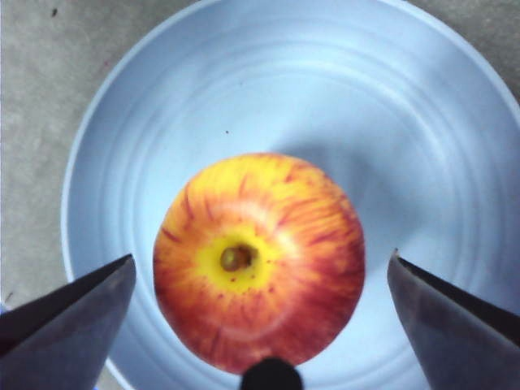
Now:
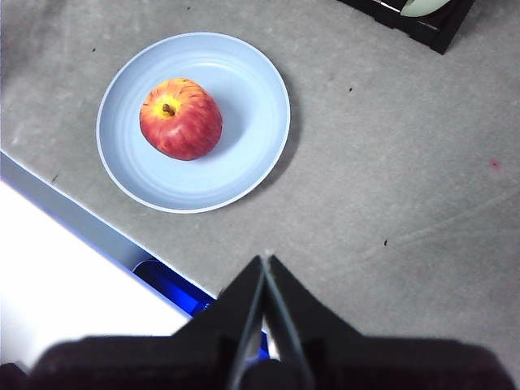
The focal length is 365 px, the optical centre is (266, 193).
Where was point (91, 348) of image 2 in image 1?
on the gripper
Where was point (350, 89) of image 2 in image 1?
out of view
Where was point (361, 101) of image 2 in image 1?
out of view
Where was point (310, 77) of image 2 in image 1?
out of view
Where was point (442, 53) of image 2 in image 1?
out of view
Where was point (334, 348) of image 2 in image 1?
on the gripper
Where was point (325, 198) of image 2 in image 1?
out of view
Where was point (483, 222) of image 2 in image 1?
out of view
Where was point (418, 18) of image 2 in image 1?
out of view
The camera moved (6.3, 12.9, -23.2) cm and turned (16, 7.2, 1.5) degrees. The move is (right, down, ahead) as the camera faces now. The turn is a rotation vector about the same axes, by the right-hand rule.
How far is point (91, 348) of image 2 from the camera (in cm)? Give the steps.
Same point in image 1: it moves with the camera, so can't triangulate
Depth ≈ 5.5 cm
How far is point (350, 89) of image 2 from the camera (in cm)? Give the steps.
Same point in image 1: out of view, so can't triangulate
Depth ≈ 39.0 cm
